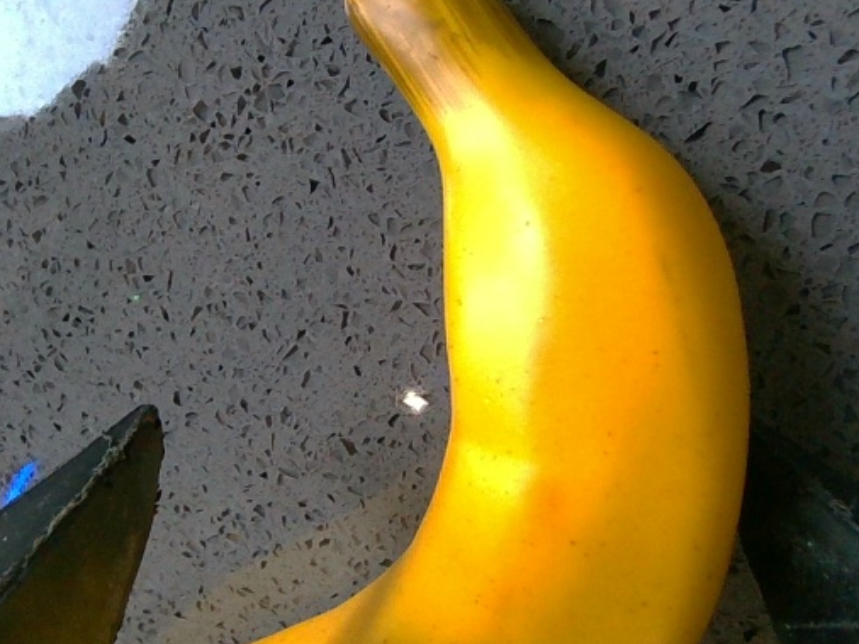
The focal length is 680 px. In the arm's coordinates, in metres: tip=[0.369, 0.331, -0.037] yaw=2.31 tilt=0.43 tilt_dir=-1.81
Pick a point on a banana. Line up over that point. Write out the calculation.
Banana: at (569, 549)
Going straight down, the gripper lands at: (440, 428)
Error right in the picture ~ 0.019 m
Error up in the picture ~ -0.003 m
Picture right, in the arm's axes = (cos(yaw), sin(yaw)) = (cos(2.31), sin(2.31)) = (-0.674, 0.739)
Picture up, in the arm's axes = (-sin(yaw), cos(yaw)) = (-0.739, -0.674)
Move = error right * picture right + error up * picture up = 0.019 * (-0.674, 0.739) + (-0.003) * (-0.739, -0.674) = (-0.011, 0.016) m
Goal = tip + move = (0.369, 0.331) + (-0.011, 0.016) = (0.358, 0.347) m
Distance to move = sqrt((-0.011)**2 + 0.016**2) = 0.019 m
Lined up before the move (within 0.02 m)? 0.019 < 0.02, so yes
